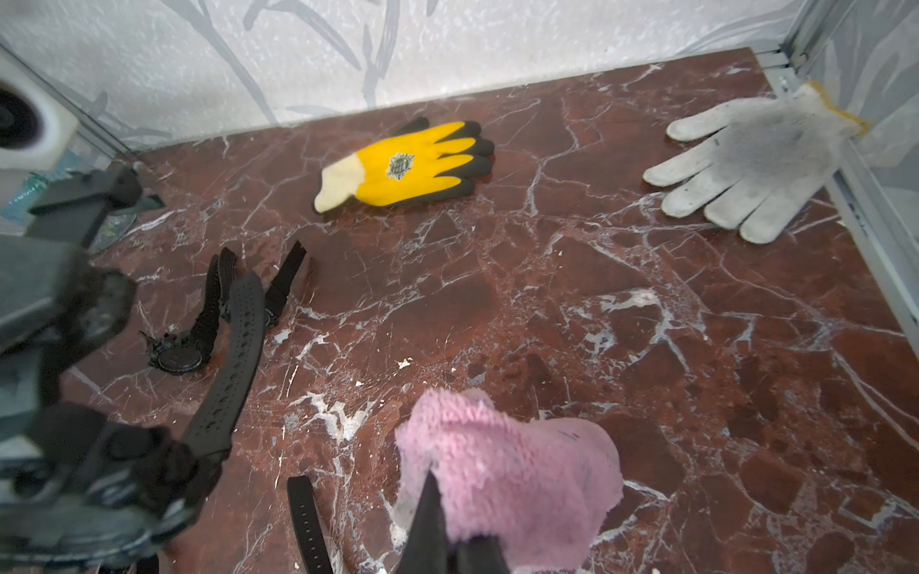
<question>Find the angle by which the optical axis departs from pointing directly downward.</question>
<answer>30 deg</answer>
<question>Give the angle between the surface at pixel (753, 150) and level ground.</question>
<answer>3 deg</answer>
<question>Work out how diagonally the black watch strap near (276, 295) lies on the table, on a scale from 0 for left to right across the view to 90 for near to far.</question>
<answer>80 deg</answer>
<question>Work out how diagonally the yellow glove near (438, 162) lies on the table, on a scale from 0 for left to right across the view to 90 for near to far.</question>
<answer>2 deg</answer>
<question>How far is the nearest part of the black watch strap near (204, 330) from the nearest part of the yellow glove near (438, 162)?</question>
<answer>5 inches</answer>
